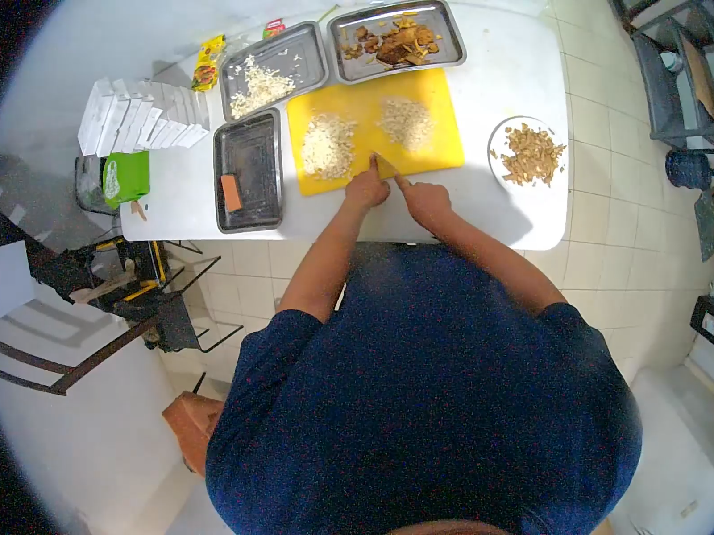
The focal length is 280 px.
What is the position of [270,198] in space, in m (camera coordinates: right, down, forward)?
(-0.253, -0.198, 0.749)

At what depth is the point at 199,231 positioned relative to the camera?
2.668 ft

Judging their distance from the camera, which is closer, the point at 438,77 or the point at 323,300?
the point at 323,300

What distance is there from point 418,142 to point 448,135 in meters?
0.09

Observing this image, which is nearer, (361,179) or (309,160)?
(361,179)

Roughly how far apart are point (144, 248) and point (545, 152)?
236.7 centimetres

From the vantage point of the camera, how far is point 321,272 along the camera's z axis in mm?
423

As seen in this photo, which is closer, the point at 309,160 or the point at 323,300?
the point at 323,300

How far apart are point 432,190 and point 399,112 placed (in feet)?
0.81

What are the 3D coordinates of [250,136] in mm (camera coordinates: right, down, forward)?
(-325, -383, 706)

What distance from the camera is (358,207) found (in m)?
0.52

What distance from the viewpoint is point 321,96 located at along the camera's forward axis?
2.080 feet

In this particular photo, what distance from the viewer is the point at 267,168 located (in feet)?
2.39

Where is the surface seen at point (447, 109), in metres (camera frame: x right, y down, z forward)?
(0.224, -0.416, 0.602)

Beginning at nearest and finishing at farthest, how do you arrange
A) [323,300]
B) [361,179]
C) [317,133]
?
[323,300] → [361,179] → [317,133]

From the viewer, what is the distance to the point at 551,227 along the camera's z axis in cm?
60.5

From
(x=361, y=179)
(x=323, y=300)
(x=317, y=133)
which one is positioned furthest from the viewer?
(x=317, y=133)

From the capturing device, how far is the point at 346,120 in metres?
0.65

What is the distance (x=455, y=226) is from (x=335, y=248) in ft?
0.72

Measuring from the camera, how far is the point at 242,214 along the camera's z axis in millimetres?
792

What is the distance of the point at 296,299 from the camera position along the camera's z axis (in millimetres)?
392

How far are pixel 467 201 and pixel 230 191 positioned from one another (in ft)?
2.29

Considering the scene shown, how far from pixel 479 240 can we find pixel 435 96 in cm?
43.0
